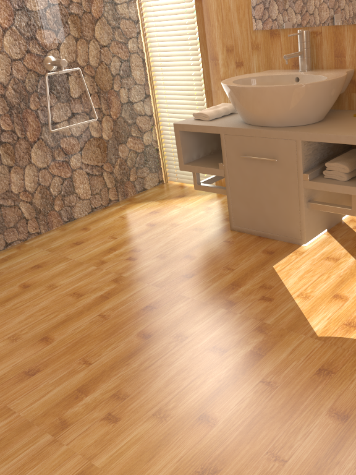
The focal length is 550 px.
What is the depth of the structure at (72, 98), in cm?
305.8
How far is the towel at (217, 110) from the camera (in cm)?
302.8
